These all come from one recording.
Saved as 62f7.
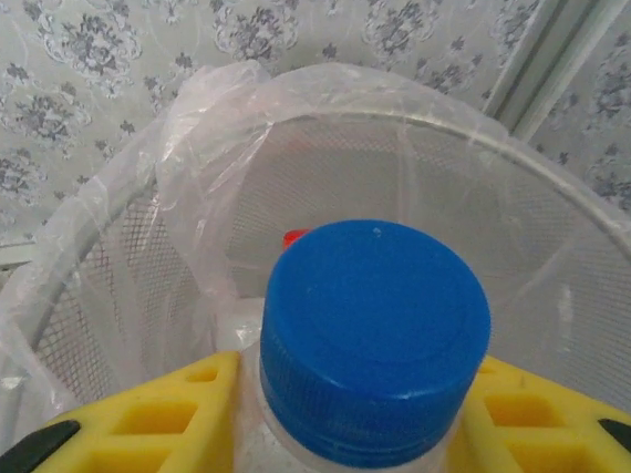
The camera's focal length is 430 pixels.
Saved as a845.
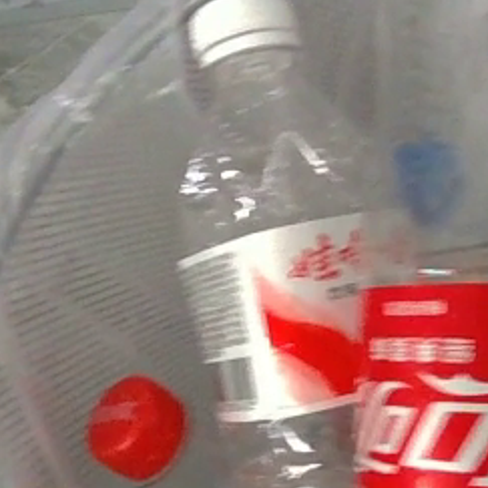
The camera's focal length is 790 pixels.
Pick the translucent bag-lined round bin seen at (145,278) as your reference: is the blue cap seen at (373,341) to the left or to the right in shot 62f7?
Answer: Right
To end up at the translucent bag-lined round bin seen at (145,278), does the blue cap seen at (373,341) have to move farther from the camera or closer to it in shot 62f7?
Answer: Farther
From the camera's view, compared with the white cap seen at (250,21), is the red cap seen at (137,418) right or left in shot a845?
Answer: Left
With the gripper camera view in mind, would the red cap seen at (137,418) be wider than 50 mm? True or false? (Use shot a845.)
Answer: False
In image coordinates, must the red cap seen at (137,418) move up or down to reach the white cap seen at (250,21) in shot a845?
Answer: Up
